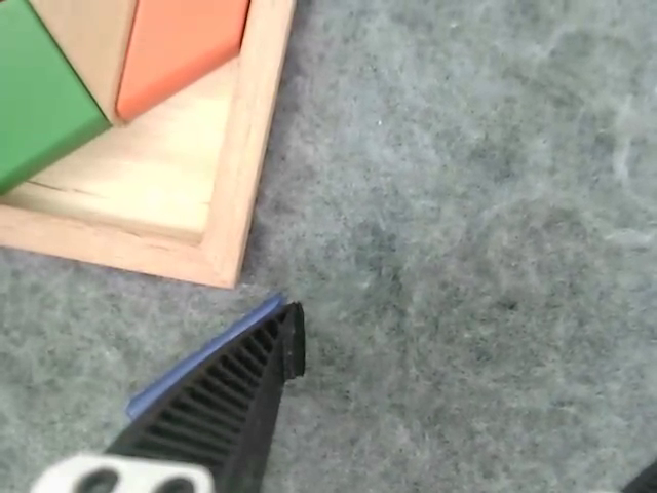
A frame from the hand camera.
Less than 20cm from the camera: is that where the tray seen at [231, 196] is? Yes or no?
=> yes
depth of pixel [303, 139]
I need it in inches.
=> roughly 5.2in
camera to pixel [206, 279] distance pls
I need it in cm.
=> roughly 12.1cm
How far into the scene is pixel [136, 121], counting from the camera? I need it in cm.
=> roughly 12.5cm
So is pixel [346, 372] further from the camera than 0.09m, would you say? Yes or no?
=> yes
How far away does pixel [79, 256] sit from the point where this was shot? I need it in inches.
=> roughly 4.7in
